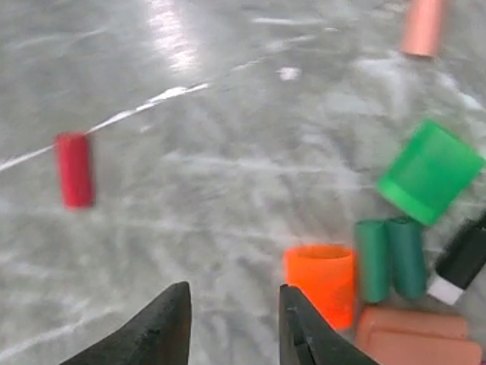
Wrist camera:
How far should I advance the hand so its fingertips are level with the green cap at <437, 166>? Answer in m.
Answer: 0.057 m
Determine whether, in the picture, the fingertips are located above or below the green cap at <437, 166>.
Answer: below
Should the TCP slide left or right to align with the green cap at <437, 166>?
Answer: right
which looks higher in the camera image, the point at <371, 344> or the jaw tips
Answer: the jaw tips
